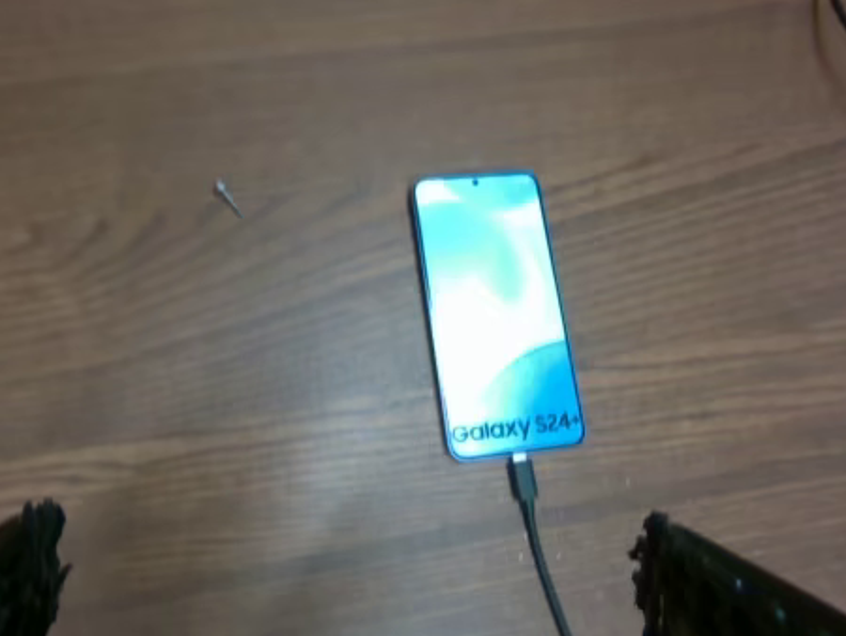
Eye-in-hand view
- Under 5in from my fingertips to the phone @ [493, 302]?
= No.
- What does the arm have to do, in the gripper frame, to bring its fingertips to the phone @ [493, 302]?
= 3.0in to the right; 2.4in down; 9.3in forward.
